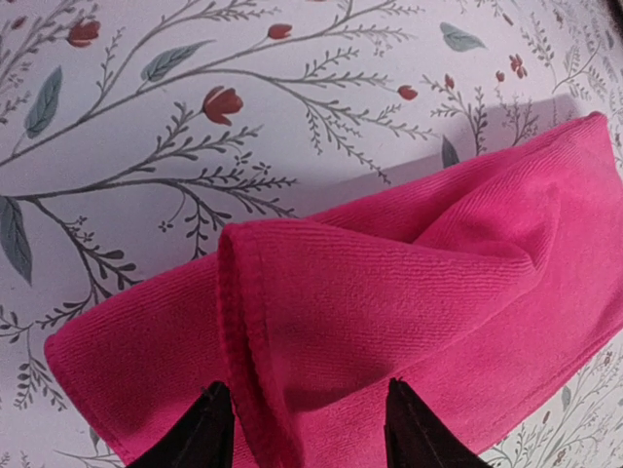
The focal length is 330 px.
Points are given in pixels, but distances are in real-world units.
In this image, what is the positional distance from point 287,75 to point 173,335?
0.10m

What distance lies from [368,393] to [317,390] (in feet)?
0.07

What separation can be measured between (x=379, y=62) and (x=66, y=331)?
0.529ft

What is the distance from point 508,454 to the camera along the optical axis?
5.87 inches

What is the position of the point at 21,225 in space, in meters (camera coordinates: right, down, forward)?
(-0.111, -0.001, 0.095)

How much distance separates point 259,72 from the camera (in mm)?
120

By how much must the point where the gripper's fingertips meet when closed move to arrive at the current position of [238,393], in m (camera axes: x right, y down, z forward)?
(-0.020, -0.005, -0.008)

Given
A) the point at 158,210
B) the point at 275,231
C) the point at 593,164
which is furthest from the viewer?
the point at 593,164

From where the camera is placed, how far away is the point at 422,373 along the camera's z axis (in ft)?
0.38

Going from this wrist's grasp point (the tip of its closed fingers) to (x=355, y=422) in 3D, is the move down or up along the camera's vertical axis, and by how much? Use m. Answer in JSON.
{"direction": "down", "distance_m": 0.018}

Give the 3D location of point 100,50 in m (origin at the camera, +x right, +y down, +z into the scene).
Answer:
(-0.085, -0.073, 0.104)

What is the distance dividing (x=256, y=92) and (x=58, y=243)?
95 mm

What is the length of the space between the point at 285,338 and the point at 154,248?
2.25 inches

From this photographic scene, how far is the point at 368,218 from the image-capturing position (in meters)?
0.12

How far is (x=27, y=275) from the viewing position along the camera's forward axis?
0.10 m

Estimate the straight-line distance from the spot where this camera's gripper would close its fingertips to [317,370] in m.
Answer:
0.01

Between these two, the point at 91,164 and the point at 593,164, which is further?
the point at 593,164

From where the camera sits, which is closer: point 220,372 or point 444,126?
point 220,372

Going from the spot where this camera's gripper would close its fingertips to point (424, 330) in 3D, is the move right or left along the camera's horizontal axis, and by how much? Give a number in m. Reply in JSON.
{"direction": "right", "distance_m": 0.035}

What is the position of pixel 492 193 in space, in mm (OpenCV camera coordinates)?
(70, -13, 113)

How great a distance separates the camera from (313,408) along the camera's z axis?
0.10 metres

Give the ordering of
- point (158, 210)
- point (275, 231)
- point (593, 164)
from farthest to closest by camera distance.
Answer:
point (593, 164), point (158, 210), point (275, 231)

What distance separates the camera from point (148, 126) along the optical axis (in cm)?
10.9

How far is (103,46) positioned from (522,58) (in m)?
0.23

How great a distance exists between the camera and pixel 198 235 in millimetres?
113

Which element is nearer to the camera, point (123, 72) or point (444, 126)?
point (123, 72)

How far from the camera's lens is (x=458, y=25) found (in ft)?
0.48
